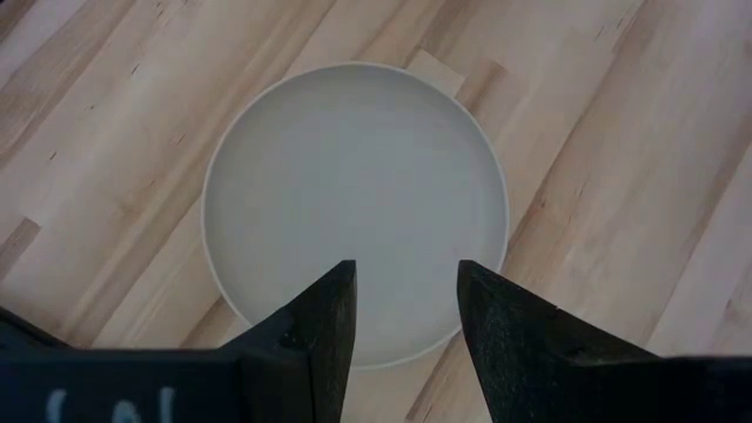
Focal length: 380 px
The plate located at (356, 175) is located 17.6cm from the end effector's fingertips.
